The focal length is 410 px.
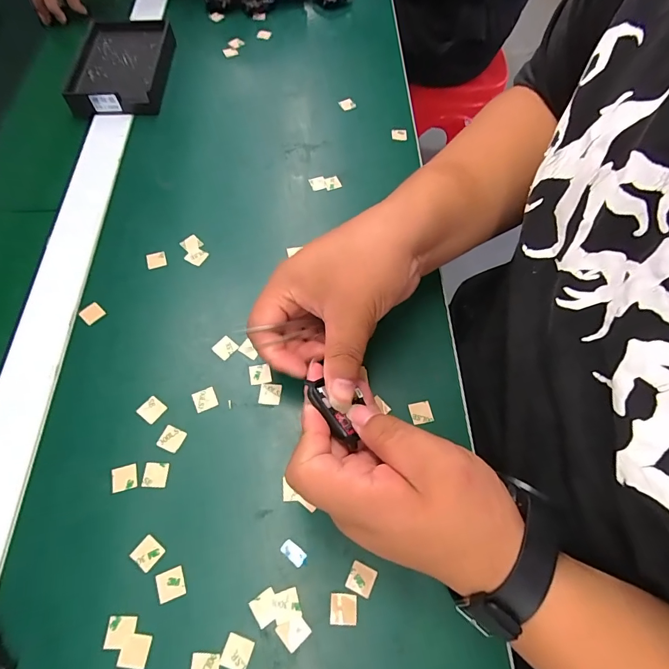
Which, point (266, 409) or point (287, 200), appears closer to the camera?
point (266, 409)

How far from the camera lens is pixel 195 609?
23.9 centimetres

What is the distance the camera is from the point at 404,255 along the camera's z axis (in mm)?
256

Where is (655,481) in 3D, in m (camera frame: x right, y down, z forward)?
(0.144, 0.066, 0.183)

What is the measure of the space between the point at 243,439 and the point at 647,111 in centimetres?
28.9

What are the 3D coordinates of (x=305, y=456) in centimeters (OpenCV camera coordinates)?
(-1.5, 6.4, 21.4)

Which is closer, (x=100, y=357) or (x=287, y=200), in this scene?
(x=100, y=357)

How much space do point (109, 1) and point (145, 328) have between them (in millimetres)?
494

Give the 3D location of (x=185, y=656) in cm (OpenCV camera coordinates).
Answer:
(-8.3, 18.0, 22.9)

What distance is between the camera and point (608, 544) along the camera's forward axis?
0.232 m

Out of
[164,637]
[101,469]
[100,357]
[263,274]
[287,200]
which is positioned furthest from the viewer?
[287,200]

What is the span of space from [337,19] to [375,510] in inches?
23.77

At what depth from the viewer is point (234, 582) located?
9.66 inches

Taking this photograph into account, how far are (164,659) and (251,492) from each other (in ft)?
0.316

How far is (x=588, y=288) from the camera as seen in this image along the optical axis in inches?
8.89

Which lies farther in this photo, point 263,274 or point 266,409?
point 263,274

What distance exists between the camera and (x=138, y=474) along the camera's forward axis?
27.2cm

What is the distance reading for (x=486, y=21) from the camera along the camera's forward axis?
802 mm

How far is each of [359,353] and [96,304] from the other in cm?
22.2

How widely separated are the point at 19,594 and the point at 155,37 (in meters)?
0.540

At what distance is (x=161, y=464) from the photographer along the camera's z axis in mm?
275

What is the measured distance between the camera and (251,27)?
0.511 m

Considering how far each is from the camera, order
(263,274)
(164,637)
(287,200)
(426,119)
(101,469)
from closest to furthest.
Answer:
(164,637) < (101,469) < (263,274) < (287,200) < (426,119)
